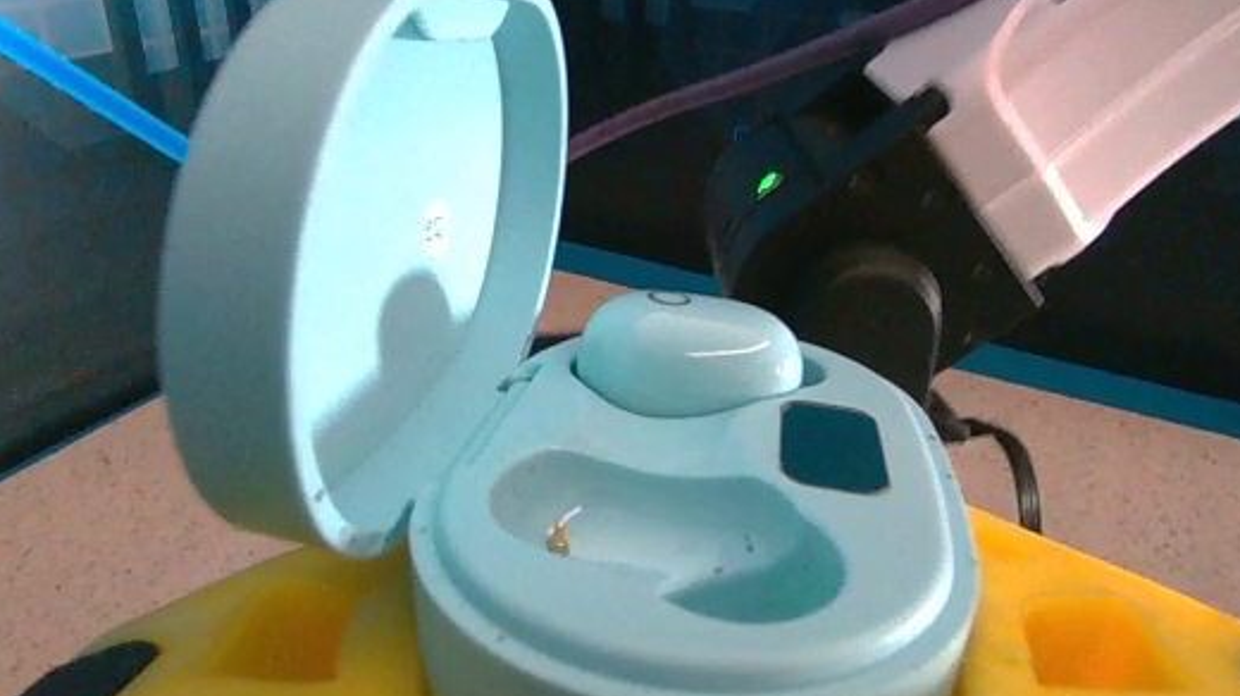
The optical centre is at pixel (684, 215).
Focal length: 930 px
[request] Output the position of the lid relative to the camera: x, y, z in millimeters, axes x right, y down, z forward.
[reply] (-22, 1, 65)
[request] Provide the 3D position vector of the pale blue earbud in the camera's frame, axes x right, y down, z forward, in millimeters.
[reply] (-2, 12, 81)
